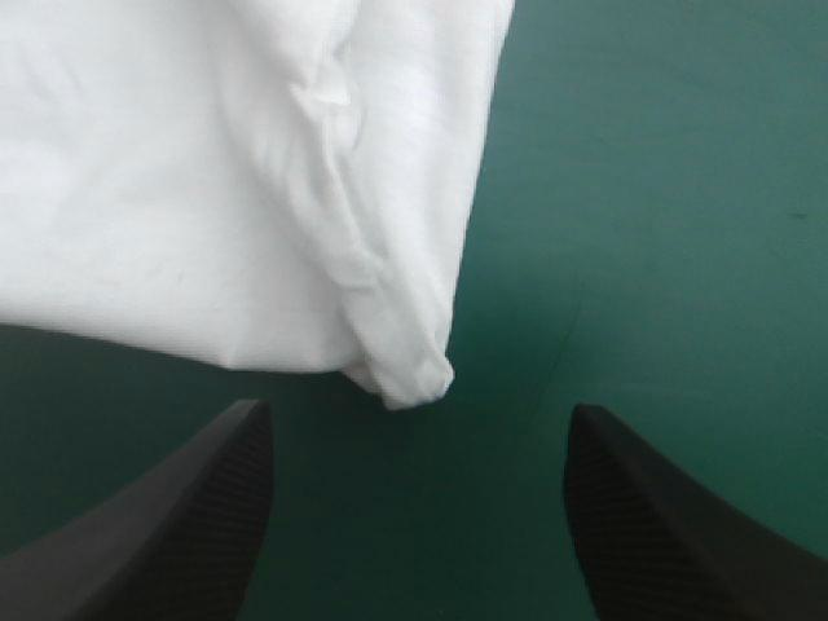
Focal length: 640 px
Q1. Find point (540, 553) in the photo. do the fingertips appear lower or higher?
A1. higher

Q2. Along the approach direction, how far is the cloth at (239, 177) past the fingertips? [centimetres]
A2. 5.1 cm

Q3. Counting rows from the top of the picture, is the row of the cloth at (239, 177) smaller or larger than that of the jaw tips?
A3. smaller

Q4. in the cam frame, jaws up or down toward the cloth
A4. up

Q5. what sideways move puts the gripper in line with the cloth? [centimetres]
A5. 4.3 cm to the left

